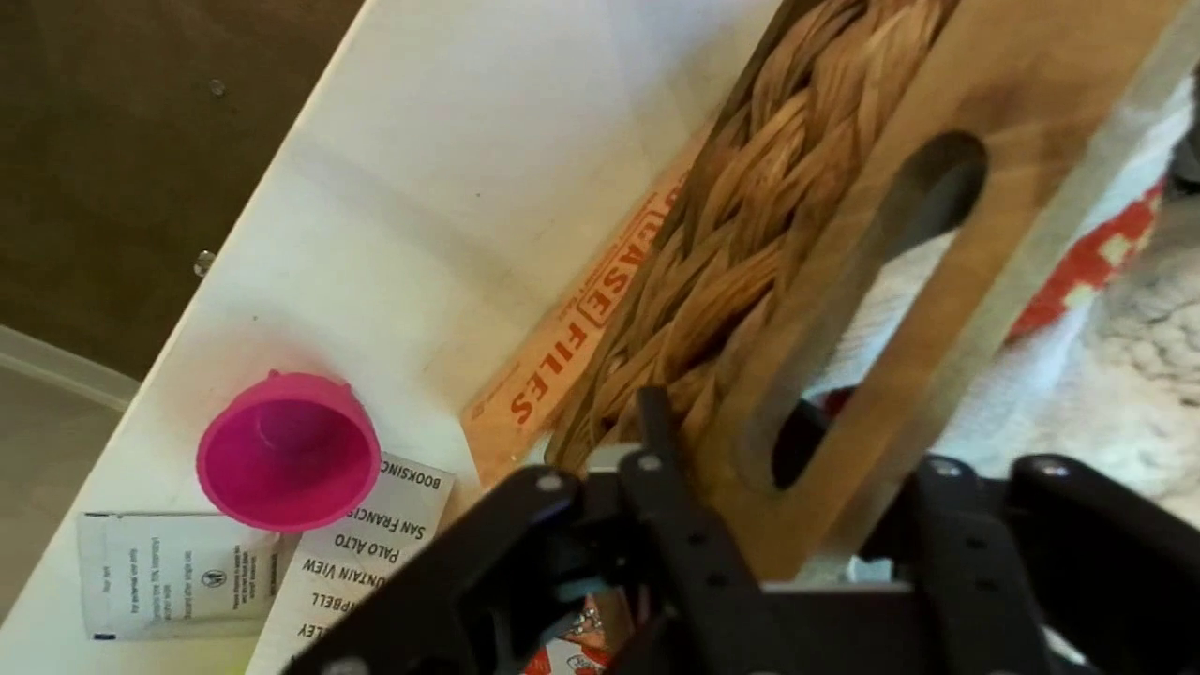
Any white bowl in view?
No
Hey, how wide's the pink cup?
6 cm
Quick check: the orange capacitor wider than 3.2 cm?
I can't spot any orange capacitor.
